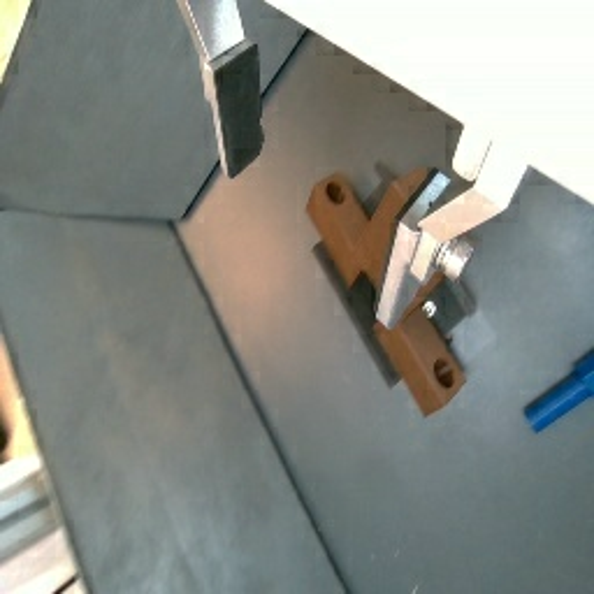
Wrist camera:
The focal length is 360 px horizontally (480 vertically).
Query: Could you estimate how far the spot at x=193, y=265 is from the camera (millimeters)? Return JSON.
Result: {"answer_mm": 455}
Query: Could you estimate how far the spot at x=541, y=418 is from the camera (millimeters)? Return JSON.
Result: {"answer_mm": 282}
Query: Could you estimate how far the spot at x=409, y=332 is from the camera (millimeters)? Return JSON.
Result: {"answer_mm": 298}
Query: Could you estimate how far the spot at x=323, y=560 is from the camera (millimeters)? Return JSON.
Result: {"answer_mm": 378}
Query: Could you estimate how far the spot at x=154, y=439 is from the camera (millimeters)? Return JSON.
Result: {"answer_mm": 382}
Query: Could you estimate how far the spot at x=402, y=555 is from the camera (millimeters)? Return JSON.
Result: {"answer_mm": 351}
